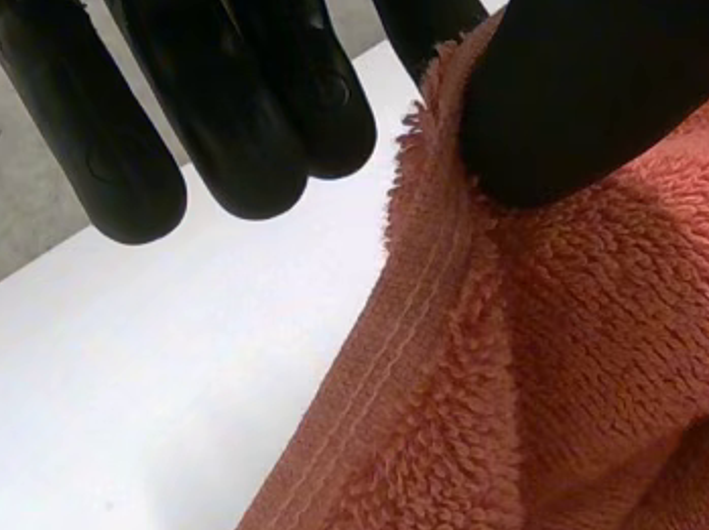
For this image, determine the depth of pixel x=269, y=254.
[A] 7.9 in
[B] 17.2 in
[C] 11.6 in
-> [B] 17.2 in
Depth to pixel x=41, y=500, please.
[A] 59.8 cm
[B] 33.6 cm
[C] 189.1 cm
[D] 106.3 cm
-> [B] 33.6 cm
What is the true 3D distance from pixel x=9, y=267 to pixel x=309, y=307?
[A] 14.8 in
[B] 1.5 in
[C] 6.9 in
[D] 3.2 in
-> [A] 14.8 in
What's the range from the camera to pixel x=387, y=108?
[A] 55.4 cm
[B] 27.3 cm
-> [A] 55.4 cm
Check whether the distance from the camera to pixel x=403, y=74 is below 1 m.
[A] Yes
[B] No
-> [A] Yes
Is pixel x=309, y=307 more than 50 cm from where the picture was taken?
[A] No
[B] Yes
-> [A] No
